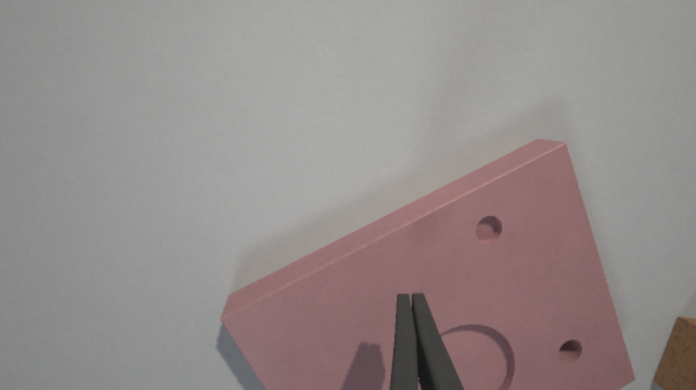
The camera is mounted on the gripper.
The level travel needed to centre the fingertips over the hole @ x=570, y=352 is 99 mm.
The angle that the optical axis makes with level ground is 74 deg.
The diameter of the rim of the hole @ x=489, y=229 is 12 mm.
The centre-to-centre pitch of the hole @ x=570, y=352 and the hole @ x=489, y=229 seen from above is 79 mm.
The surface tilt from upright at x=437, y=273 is 90 deg.
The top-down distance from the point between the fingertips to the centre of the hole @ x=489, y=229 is 46 mm.
